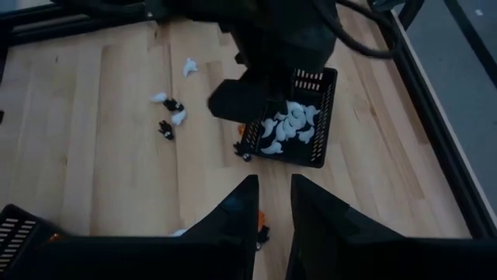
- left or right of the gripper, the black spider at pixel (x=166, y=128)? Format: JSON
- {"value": "left"}
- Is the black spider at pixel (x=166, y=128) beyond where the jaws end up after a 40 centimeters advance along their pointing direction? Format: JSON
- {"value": false}
